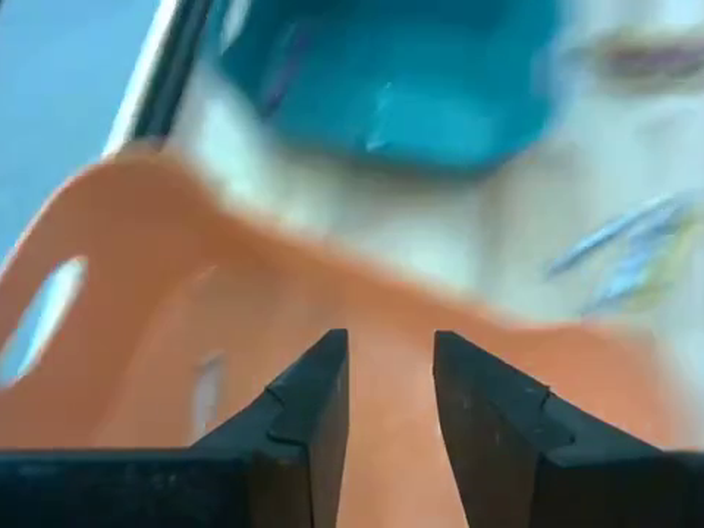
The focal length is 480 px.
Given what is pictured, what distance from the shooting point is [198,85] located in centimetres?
35.5

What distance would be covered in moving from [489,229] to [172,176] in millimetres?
209

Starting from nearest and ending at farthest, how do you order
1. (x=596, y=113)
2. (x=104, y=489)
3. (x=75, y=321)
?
(x=104, y=489) < (x=75, y=321) < (x=596, y=113)

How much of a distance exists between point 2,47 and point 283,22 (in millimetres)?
1447

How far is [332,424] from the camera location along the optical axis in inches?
2.85

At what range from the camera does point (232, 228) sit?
0.26 m

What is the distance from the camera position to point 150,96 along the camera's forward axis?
33.5 centimetres

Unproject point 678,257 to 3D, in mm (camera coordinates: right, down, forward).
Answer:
(225, -5, 326)

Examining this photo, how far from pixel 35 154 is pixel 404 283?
1.37 m

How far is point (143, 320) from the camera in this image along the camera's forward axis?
293mm

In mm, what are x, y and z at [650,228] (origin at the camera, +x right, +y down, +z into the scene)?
(205, -25, 326)

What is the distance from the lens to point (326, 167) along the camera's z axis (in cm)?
33.8

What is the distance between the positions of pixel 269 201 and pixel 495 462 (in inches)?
11.08

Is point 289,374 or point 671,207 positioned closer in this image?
point 289,374

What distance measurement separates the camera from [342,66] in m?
0.36

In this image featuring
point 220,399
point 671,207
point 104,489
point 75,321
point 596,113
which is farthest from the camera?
point 596,113

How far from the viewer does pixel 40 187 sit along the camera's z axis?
4.041ft

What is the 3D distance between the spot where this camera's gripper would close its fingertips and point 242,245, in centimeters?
18.7

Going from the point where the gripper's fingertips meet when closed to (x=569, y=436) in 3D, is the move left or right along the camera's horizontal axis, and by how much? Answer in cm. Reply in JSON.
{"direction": "right", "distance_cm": 1.8}

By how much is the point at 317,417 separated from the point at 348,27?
14.25 inches

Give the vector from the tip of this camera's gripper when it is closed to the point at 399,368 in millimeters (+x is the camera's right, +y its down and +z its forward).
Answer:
(20, 46, 189)

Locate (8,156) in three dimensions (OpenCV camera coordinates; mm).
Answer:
(-921, -288, 1255)

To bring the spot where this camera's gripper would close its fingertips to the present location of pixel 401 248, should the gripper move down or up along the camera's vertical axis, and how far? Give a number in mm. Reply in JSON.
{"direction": "up", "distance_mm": 30}

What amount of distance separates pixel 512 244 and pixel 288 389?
0.921 ft

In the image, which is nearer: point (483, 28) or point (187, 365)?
point (187, 365)

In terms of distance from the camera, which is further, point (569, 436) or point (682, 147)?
point (682, 147)

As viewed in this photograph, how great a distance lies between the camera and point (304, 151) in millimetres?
340
